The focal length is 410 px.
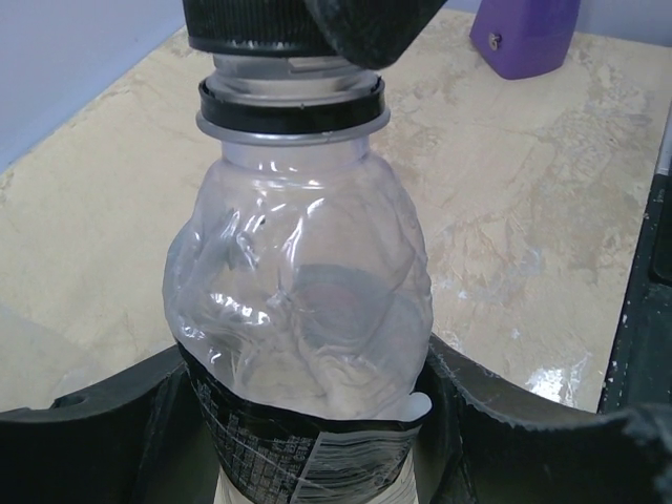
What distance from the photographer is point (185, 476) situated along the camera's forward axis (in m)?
0.09

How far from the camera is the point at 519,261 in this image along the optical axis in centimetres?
37.5

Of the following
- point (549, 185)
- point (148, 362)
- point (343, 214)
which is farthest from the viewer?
point (549, 185)

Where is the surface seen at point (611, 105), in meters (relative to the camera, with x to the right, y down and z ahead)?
(0.313, -0.174, 0.471)

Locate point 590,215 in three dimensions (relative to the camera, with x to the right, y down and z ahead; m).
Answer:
(0.241, -0.038, 0.394)

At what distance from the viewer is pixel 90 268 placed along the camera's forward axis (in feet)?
1.39

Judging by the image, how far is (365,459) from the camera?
86mm

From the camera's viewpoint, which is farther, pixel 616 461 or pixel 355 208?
pixel 355 208

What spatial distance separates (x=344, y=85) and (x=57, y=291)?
45.7 centimetres

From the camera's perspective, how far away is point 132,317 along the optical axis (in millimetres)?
386

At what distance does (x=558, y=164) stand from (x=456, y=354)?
403mm

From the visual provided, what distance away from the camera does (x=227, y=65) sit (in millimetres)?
61

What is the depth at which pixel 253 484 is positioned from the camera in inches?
3.47

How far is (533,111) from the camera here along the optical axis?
47.8 cm

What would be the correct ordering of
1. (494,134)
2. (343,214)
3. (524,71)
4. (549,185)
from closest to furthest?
1. (343,214)
2. (549,185)
3. (494,134)
4. (524,71)

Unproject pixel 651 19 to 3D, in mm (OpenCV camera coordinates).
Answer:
(403, -308, 530)

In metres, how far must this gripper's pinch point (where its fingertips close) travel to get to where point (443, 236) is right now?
0.28

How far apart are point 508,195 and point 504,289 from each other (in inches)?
4.30

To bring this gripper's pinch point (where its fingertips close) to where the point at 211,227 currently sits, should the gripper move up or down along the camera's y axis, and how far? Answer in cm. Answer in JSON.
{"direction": "up", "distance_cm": 3.0}

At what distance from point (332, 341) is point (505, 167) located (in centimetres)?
41.9

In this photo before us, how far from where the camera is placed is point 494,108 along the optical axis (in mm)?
488

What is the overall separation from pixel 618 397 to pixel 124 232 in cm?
48.5

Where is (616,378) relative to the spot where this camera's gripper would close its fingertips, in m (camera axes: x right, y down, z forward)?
(0.219, 0.070, 0.163)

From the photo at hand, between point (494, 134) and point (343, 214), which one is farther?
point (494, 134)

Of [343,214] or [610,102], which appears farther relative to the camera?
[610,102]

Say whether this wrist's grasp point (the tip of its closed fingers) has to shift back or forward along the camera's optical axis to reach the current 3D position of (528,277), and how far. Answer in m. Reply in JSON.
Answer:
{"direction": "forward", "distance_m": 0.217}

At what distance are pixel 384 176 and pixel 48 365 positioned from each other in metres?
0.42
